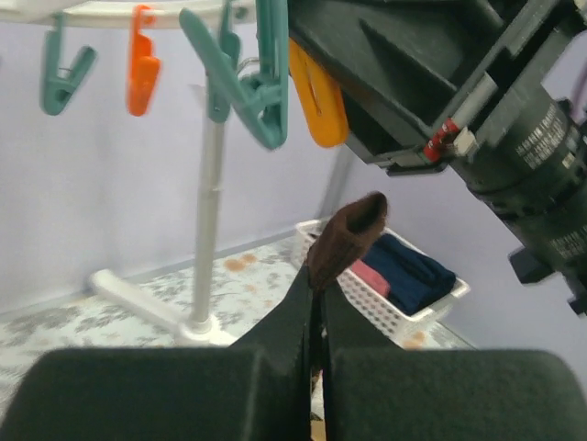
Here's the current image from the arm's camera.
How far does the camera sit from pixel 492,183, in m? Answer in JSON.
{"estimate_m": 0.187}
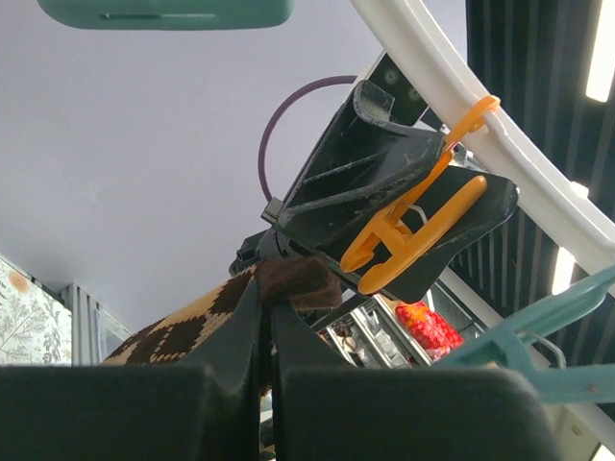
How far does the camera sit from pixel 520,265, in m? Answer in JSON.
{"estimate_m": 3.526}
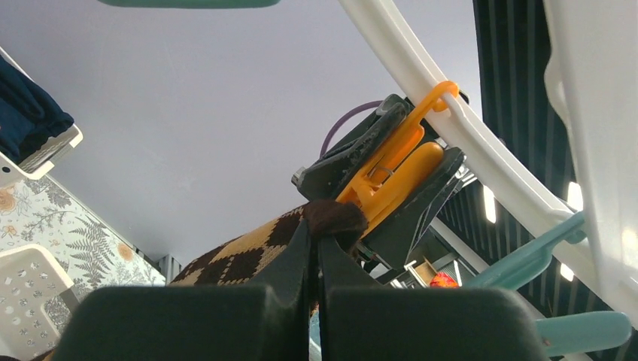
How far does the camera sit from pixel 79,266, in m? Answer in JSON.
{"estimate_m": 0.530}
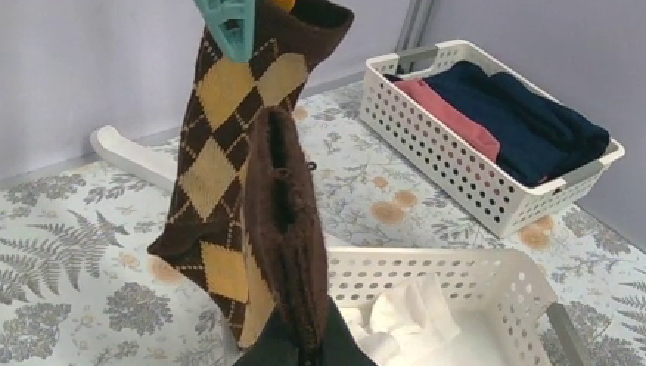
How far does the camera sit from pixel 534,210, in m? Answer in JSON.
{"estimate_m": 0.757}
